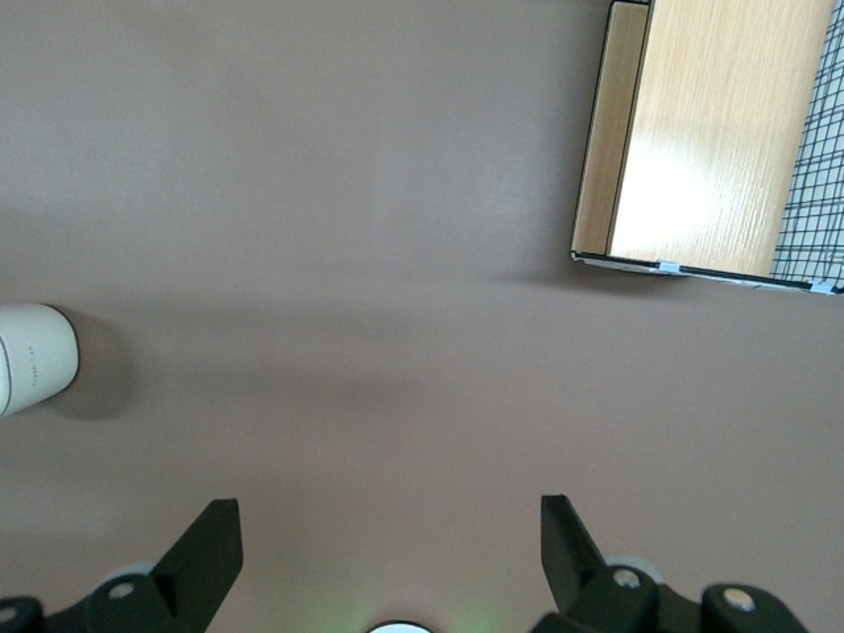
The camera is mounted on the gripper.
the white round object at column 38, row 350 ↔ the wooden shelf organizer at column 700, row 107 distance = 76.4 cm
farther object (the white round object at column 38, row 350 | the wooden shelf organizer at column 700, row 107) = the white round object
